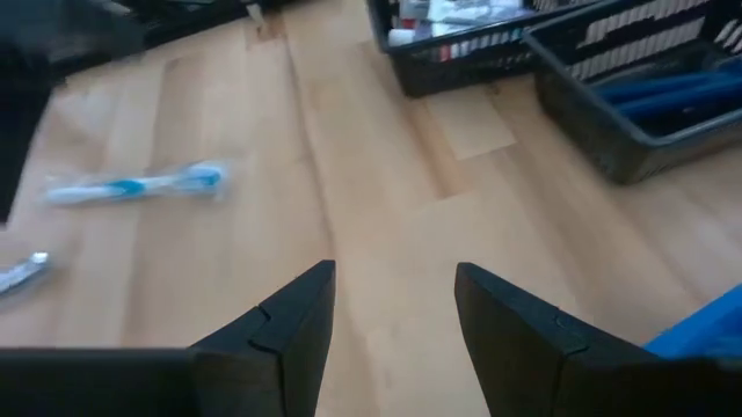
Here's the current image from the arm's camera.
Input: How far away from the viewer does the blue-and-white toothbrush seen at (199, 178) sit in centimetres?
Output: Around 27.4 cm.
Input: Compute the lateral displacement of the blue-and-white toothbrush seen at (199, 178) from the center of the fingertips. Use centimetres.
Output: 13.3 cm left.
